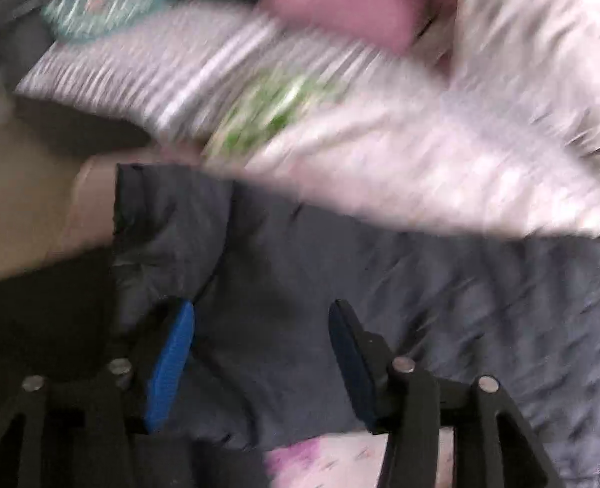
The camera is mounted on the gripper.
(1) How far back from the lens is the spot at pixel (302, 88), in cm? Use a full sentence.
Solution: The spot at pixel (302, 88) is at a depth of 39.0 cm.
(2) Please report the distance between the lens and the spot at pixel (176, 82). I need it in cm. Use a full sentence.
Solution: From where the picture was taken, the spot at pixel (176, 82) is about 42.1 cm away.
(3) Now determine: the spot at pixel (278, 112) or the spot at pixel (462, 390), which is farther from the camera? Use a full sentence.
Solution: Of the spot at pixel (278, 112) and the spot at pixel (462, 390), the one sitting further away is the spot at pixel (278, 112).
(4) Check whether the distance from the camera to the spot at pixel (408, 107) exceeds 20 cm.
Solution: yes
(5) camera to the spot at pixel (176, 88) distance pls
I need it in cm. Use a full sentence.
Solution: The scene depth at the spot at pixel (176, 88) is 41.6 cm.
